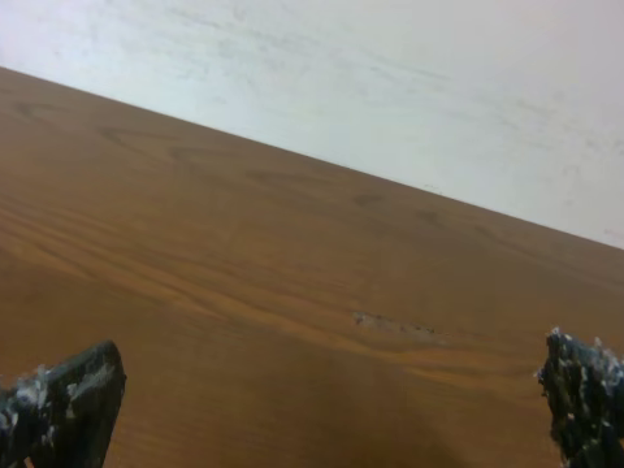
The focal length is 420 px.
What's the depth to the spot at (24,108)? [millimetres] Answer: 533 mm
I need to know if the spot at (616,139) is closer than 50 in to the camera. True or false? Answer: true
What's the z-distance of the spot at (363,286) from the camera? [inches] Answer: 15.6 in
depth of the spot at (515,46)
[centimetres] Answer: 48.2 cm
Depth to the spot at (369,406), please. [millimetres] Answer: 288 mm
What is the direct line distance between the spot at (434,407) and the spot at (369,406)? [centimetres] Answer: 5.0 cm
